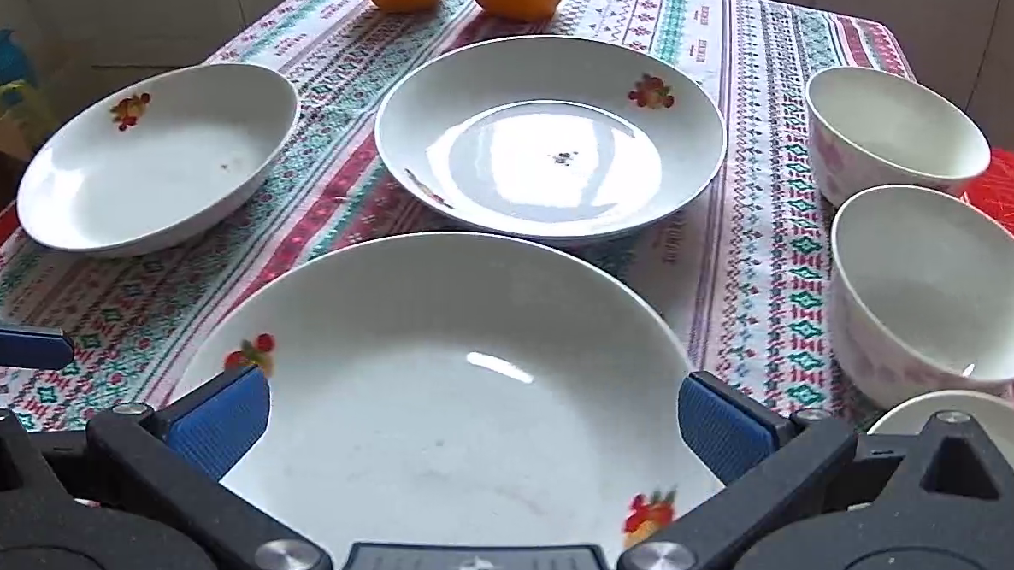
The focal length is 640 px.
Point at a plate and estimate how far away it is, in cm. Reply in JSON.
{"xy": [542, 138], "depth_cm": 35.8}
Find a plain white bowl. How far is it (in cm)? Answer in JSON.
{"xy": [880, 131], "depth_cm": 31.4}
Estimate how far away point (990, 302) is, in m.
0.209
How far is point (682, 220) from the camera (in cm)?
30.6
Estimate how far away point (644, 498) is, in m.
0.184
